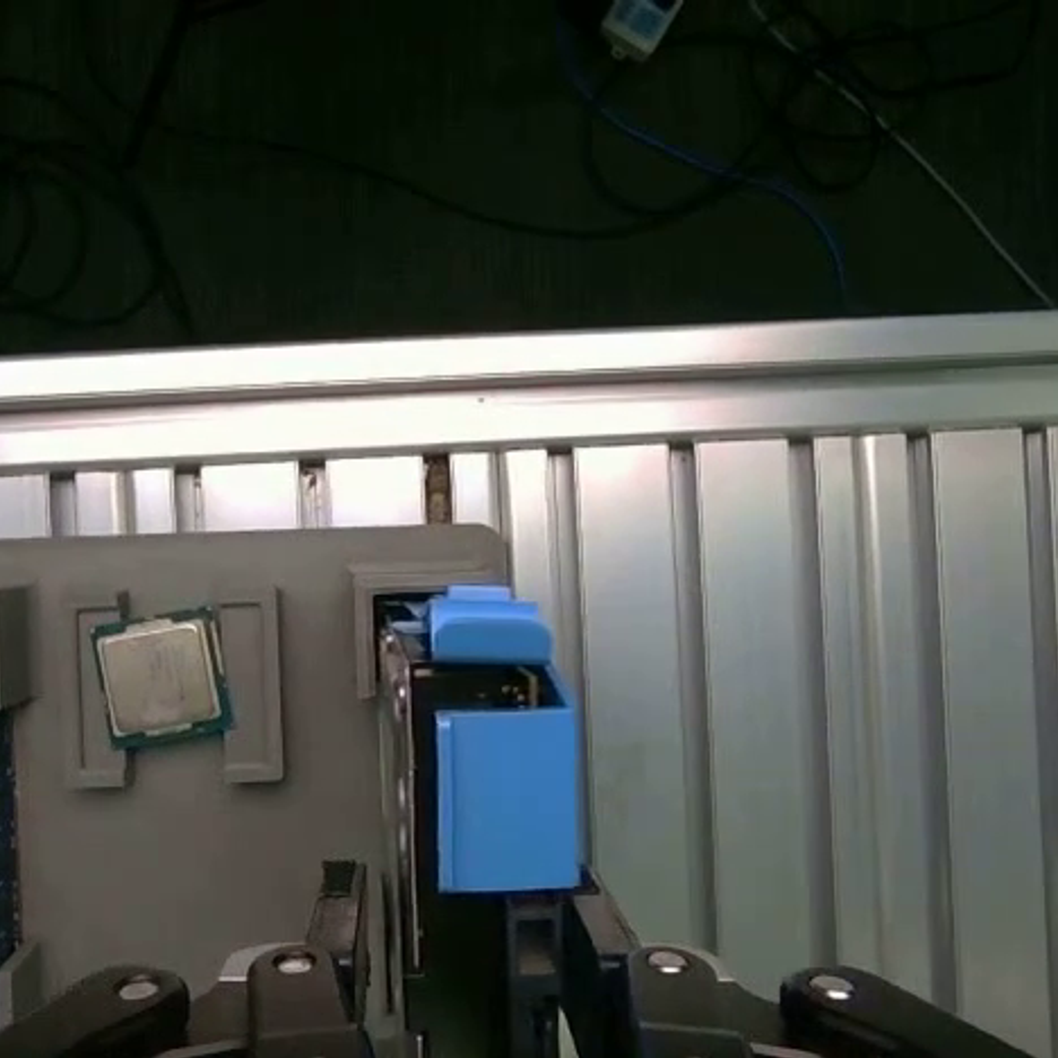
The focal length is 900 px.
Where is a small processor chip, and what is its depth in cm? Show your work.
Position in the image: (163, 672)
Edge pixels: (152, 617), (172, 739)
Span in the image = √((172 − 152)² + (739 − 617)²) = 124 px
Real span ≈ 3.7 cm
Distance from the camera = focal length × real span / span in the image = 900 × 3.7 / 124 = 26.9 cm
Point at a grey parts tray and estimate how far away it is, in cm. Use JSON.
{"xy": [172, 857], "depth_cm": 27.6}
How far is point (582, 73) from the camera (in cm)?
113.8
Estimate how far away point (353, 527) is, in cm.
28.1
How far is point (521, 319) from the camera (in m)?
1.14
